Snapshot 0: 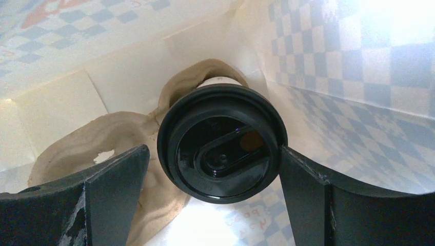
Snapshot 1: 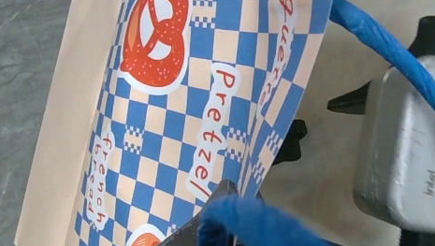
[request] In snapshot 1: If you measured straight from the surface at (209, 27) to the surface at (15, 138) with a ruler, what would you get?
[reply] 0.350 m
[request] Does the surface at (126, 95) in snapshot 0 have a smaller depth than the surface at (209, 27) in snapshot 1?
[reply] No
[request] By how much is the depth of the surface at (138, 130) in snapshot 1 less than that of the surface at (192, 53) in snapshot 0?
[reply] 0.086 m
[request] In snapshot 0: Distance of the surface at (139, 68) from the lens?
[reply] 0.266 m
